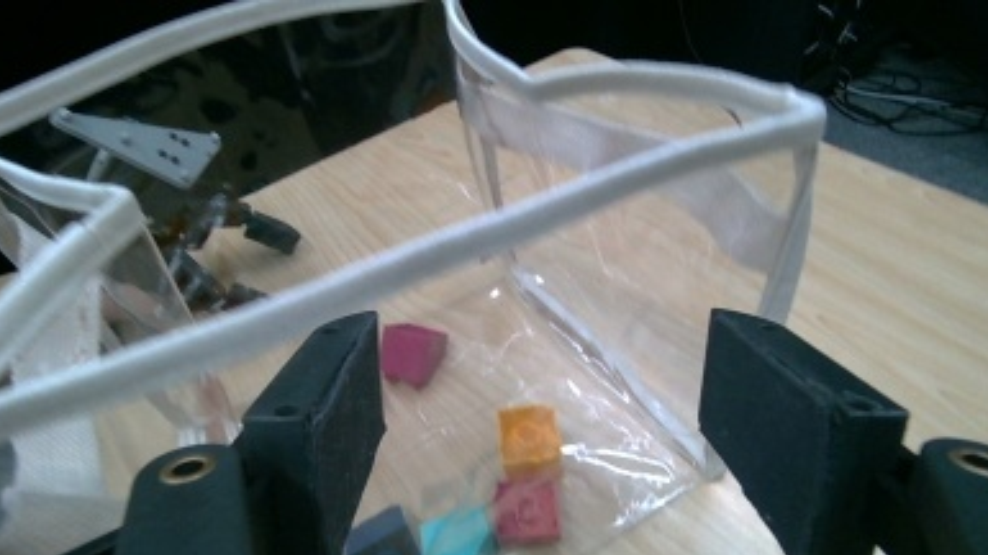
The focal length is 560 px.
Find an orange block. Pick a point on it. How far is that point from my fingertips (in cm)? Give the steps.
Where the fingertips would meet: at (538, 341), depth ≈ 11.2 cm
Orange block: at (529, 443), depth ≈ 29.5 cm
Forward = object depth - fingertip depth = 29.5 - 11.2 = 18.3 cm
Right of the fingertips ≈ 1.0 cm
Down from the fingertips ≈ 6.5 cm
Distance = √(forward² + right² + down²) = √(18.3² + 1.0² + 6.5²) = 19.4 cm
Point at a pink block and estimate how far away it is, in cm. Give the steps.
Pixel: (527, 499)
Opposite edges: (496, 512), (558, 512)
Span in the image = 558 - 496 = 62 px
Physical span ≈ 3.1 cm
Depth = focal length × physical span / span in the image = 560 × 3.1 / 62 = 28.0 cm
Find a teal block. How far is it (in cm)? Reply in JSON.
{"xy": [455, 535], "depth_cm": 25.6}
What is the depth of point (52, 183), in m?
0.17
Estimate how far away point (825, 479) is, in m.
0.07
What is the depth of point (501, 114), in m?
0.24
